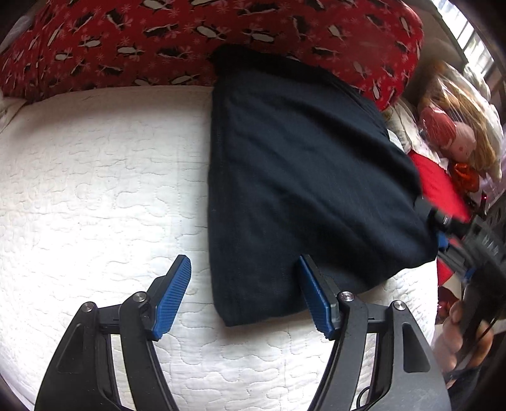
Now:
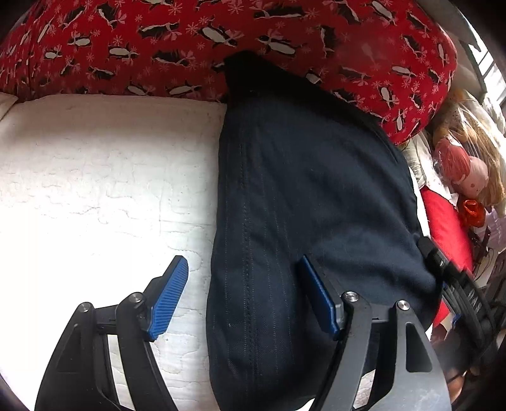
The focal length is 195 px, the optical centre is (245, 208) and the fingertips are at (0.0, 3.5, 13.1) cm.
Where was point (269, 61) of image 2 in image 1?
[253, 49]
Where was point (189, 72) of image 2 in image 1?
[188, 63]
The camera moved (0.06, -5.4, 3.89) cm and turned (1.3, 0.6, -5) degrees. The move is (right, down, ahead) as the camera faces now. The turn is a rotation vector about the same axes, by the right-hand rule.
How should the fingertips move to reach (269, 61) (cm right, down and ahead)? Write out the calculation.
Match in image 1: (253, 49)
Lens distortion: too large to triangulate
Estimated depth ≈ 20.1 cm
Right of the camera ≈ 3.1 cm
Down from the camera ≈ -19.4 cm
Offset = (right, down, depth) − fingertips = (3.1, -19.4, 20.1) − (0.0, 3.5, 13.1) = (3.1, -22.9, 7.0) cm
Between the fingers? no
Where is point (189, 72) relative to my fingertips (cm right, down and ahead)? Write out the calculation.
Match in image 1: (188, 63)
Lens distortion: too large to triangulate
Estimated depth ≈ 21.3 cm
Right of the camera ≈ -7.7 cm
Down from the camera ≈ -18.9 cm
Offset = (right, down, depth) − fingertips = (-7.7, -18.9, 21.3) − (0.0, 3.5, 13.1) = (-7.7, -22.4, 8.2) cm
Between the fingers? no
